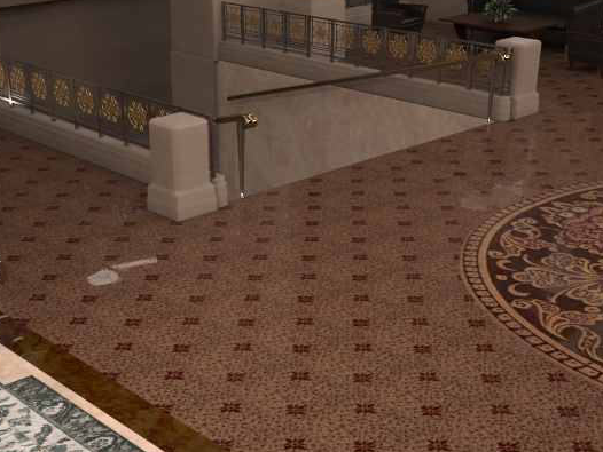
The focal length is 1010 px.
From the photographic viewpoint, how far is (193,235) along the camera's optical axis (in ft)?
27.8

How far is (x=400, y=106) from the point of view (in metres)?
12.9

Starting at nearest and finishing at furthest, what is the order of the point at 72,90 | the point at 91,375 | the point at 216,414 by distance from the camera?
the point at 216,414 < the point at 91,375 < the point at 72,90

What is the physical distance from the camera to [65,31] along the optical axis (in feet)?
71.1

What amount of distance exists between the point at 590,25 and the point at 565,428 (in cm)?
1097

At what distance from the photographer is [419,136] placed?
12760mm

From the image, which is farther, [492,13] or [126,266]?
[492,13]

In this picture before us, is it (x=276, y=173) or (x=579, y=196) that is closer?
(x=579, y=196)

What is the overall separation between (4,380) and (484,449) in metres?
2.79

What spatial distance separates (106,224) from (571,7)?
9.76 meters

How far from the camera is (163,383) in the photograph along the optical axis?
608cm

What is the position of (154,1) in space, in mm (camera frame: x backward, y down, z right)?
(-23074, -4891, -3267)

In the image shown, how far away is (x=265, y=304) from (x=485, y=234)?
2.29 meters

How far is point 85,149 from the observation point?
10.4 m

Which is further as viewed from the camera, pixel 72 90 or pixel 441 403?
pixel 72 90

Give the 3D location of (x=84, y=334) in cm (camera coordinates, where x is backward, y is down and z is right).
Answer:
(-671, 73, -146)

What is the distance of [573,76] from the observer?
1407 centimetres

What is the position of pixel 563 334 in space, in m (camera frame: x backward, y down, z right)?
(-6.80, 0.73, 1.74)

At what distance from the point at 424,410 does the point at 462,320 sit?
4.15 feet

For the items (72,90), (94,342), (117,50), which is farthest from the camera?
(117,50)

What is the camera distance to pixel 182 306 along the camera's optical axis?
7155 millimetres

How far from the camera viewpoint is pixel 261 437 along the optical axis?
5521mm

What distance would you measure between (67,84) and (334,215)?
14.4 m
